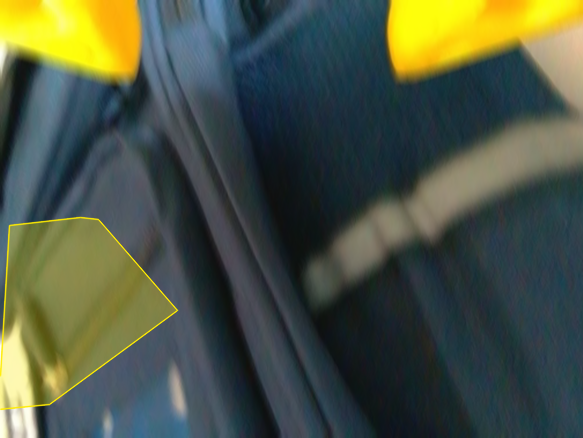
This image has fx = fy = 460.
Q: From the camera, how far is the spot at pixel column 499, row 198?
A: The spot at pixel column 499, row 198 sits about 4.4 inches away.
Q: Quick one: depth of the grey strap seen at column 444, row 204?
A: Its depth is about 4.6 inches.
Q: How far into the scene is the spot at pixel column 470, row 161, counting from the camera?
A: The camera is 4.5 inches from the spot at pixel column 470, row 161.
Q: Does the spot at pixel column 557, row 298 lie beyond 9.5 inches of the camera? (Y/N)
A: N
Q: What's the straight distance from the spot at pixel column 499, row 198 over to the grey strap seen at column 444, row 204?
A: Close to 0.5 inches.
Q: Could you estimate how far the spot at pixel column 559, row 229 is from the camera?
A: It's about 4.2 inches away.
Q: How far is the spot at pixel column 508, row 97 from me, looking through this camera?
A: The depth is 4.6 inches.
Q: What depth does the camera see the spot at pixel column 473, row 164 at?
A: That's 4.5 inches.
